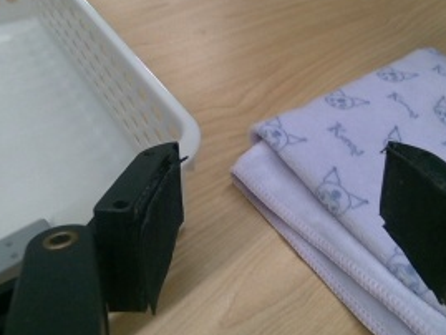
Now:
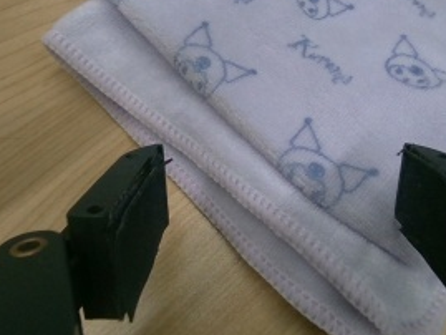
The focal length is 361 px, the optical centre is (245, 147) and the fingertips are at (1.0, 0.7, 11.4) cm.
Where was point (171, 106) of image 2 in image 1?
[312, 218]
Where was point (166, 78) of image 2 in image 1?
[307, 199]
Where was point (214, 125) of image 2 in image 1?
[342, 233]
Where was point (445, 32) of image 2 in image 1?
out of view
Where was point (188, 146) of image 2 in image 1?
[323, 246]
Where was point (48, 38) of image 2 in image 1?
[235, 169]
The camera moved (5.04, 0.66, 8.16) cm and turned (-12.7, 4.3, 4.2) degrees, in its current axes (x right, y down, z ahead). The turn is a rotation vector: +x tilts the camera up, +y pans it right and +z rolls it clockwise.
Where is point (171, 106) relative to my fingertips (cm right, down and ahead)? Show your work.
In image 1: (312, 218)
Lens distortion: small
With the camera's turn undone = (312, 218) rotated by (12.7, -4.3, -4.2) degrees = (285, 133)
Disparity in x = 285 - 171 = 114 px
Pixels from centre = 285 - 245 = 40 px
Depth = (focal length × move right - pixels from centre × move ahead) / disparity = (361 × 5.04 - 40 × 8.16) / 114 = (1819.44 - 326.4) / 114 = 1493.04 / 114 = 13.1 cm
Right of the camera = (x - centre x) × depth / focal length = (171 - 245) × 13.1 / 361 = -2.7 cm
Down from the camera = (y - centre y) × depth / focal length = (106 - 147) × 13.1 / 361 = -1.5 cm
From the fingertips = (right, down, depth) - fingertips = (-2.7, -1.5, 13.1) - (1.0, 0.7, 11.4) = (-3.7, -2.2, 1.7) cm
Between the fingers? no
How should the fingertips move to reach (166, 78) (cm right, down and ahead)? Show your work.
In image 1: (307, 199)
Lens distortion: small
With the camera's turn undone = (307, 199) rotated by (12.7, -4.3, -4.2) degrees = (280, 115)
Disparity in x = 280 - 166 = 114 px
Pixels from centre = 280 - 245 = 35 px
Depth = (focal length × move right - pixels from centre × move ahead) / disparity = (361 × 5.04 - 35 × 8.16) / 114 = (1819.44 - 285.6) / 114 = 1533.84 / 114 = 13.5 cm
Right of the camera = (x - centre x) × depth / focal length = (166 - 245) × 13.5 / 361 = -3.0 cm
Down from the camera = (y - centre y) × depth / focal length = (78 - 147) × 13.5 / 361 = -2.6 cm
From the fingertips = (right, down, depth) - fingertips = (-3.0, -2.6, 13.5) - (1.0, 0.7, 11.4) = (-4.0, -3.3, 2.1) cm
Between the fingers? no
